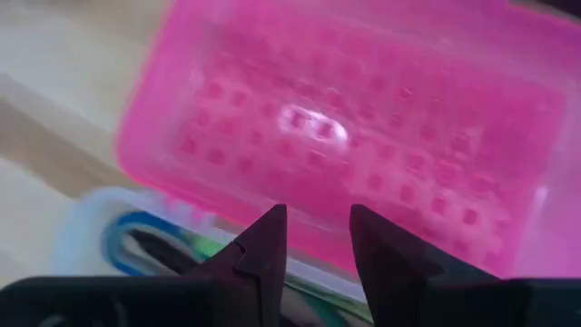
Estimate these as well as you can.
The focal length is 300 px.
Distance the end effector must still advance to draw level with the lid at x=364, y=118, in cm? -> 7.2 centimeters.
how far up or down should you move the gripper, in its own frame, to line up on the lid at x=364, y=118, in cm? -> 2.2 centimeters up.
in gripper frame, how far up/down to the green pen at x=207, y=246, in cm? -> 4.1 centimeters down.
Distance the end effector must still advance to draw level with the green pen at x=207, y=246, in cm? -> 3.8 centimeters.
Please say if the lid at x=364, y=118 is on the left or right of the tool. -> Right.
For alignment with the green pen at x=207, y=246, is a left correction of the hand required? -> Yes.
